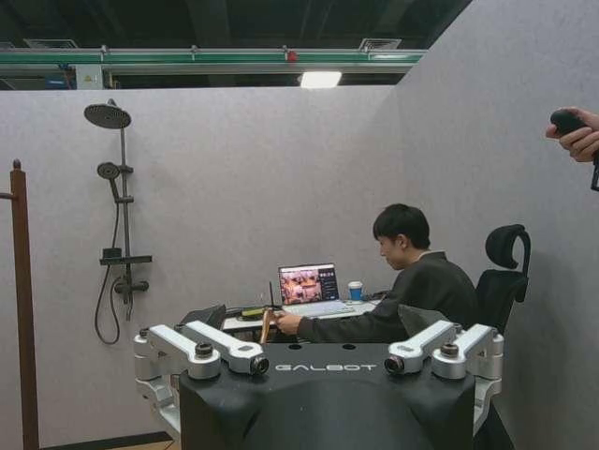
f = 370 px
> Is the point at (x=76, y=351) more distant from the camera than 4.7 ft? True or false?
True.
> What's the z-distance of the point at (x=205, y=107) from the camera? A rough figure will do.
Around 8 ft.
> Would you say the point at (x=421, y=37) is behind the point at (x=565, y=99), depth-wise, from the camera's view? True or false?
True.
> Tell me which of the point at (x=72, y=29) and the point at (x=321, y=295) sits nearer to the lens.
The point at (x=321, y=295).
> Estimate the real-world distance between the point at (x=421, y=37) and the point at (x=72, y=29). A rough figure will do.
Around 16 ft.
